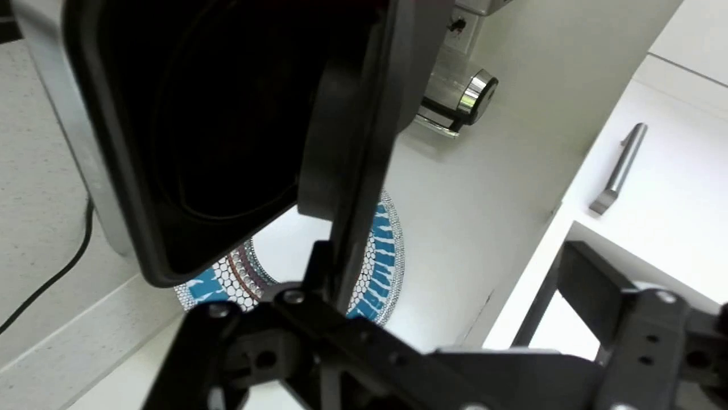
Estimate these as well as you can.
How far is the lid near (373, 136) from where the picture was taken? I need it in mm. -> 128
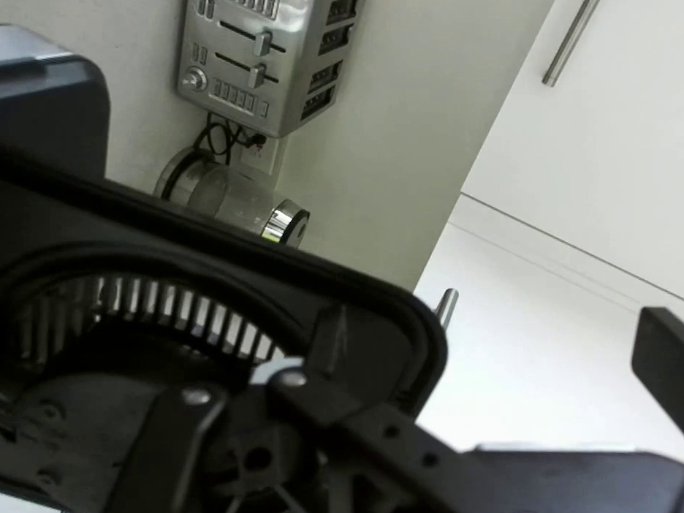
How far is the lid near (383, 291) from where the picture was taken? I need it in mm. -> 153
